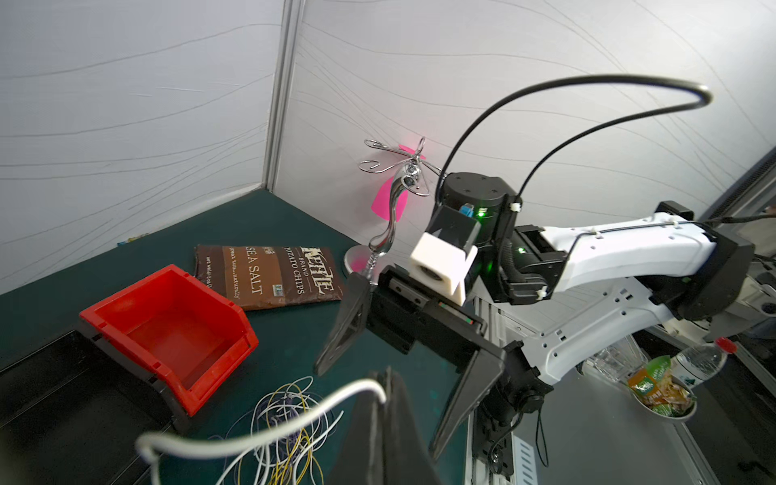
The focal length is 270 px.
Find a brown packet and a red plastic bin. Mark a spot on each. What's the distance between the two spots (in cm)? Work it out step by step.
Brown packet: at (265, 277), depth ~ 54.5 cm
Red plastic bin: at (171, 324), depth ~ 43.5 cm
Difference in the image plane ~ 11.6 cm
Depth difference = 54.5 - 43.5 = 11.0 cm
Total distance = sqrt(difference in the image plane**2 + depth difference**2) = sqrt(11.6**2 + 11.0**2) = 16.0 cm
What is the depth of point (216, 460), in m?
0.338
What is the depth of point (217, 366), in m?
0.373
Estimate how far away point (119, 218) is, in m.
0.520
